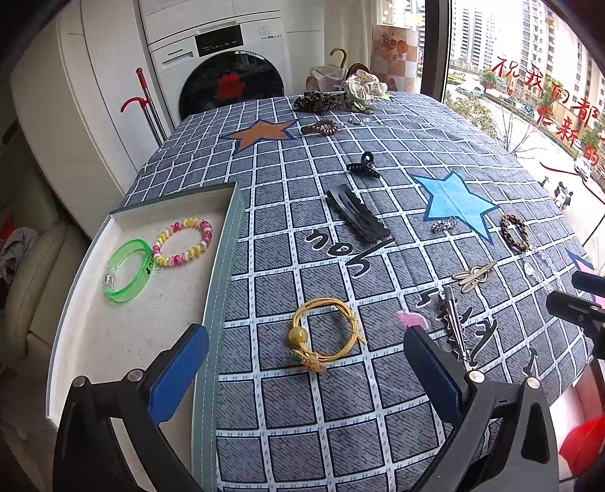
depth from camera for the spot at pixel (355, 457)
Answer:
0.108 meters
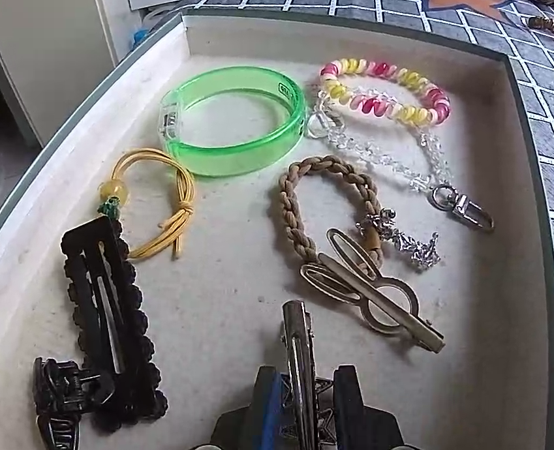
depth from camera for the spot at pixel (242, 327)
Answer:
0.138 meters
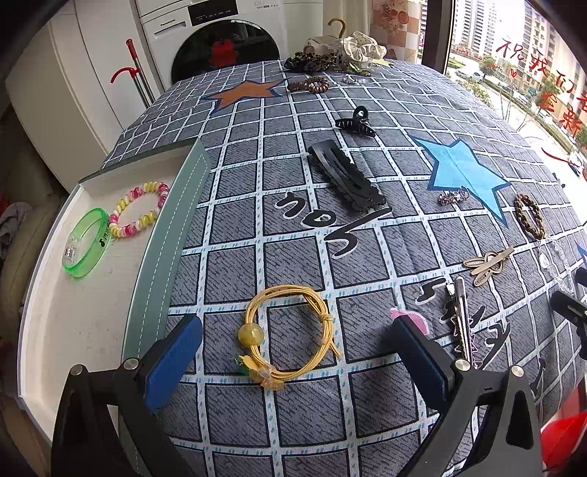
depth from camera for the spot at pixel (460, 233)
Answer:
0.137 meters
